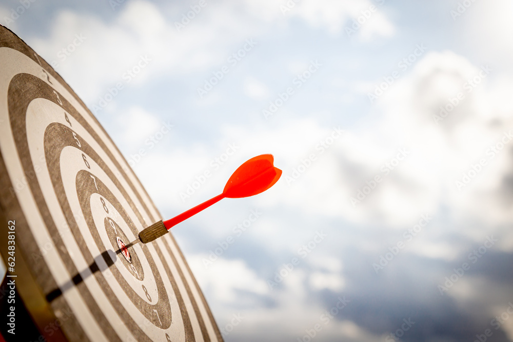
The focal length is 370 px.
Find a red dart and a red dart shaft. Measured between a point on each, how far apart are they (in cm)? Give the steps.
Red dart: pixel (233, 188), depth ≈ 22.9 cm
Red dart shaft: pixel (192, 212), depth ≈ 21.9 cm
Difference in the image plane ≈ 2.8 cm
Depth difference = 22.9 − 21.9 = 1.0 cm
Straight-line distance = √(difference in the image plane² + depth difference²) = √(2.8² + 1.0²) = 3.0 cm
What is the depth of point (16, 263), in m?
0.142
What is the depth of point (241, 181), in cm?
23.0
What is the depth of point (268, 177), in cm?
22.5
